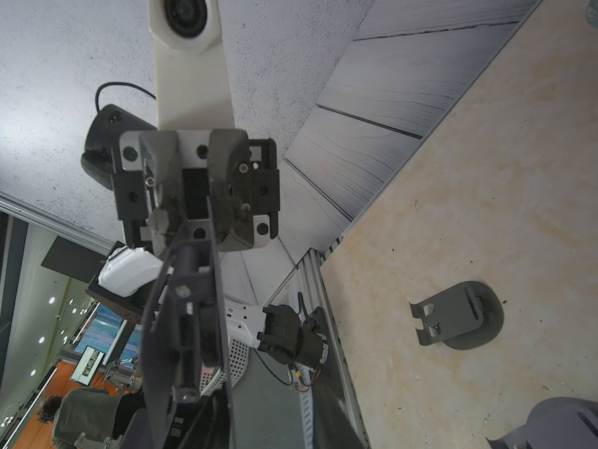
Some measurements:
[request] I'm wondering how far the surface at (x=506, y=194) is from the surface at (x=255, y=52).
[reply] 484 millimetres
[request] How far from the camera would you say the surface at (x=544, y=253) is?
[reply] 333 millimetres
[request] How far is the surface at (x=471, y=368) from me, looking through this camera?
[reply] 334 millimetres
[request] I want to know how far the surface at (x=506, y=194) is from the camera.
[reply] 399 millimetres
